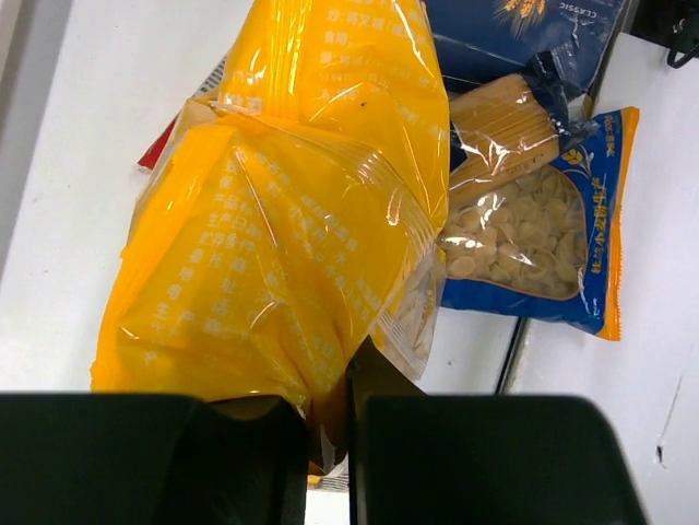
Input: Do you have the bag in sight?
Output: Yep.
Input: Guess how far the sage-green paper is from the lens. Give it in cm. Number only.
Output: Sage-green paper not visible.
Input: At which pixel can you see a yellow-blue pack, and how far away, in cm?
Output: [535, 241], 34.1 centimetres
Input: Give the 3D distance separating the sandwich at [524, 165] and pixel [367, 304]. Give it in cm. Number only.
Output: Not visible.
